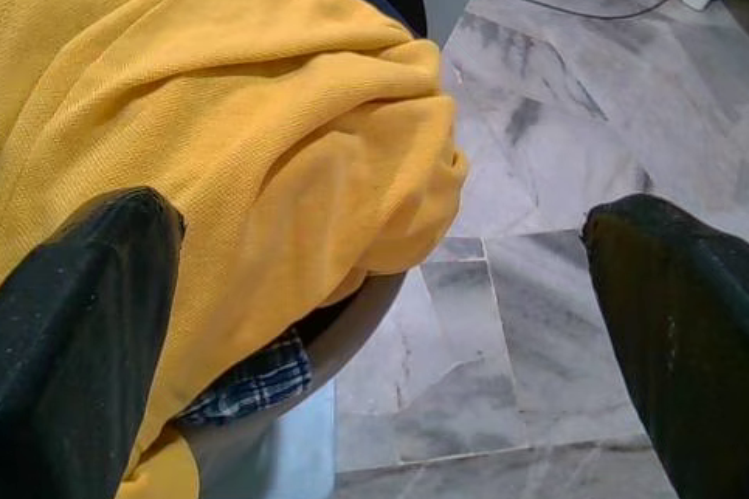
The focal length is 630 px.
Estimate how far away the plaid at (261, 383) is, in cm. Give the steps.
Physical span: about 4.4 cm
Edge pixels: (203, 423), (305, 354)
Span in the image = sqrt((305 - 203)^2 + (423 - 354)^2) = 123 px
Distance from the camera = focal length * physical span / span in the image = 630 * 4.4 / 123 = 22.5 cm
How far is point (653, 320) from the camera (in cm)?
8.1
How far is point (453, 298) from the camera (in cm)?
102.0
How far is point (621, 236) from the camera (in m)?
0.09
